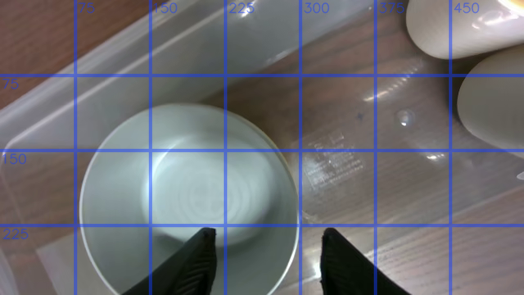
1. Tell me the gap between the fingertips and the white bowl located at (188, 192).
About 104 millimeters
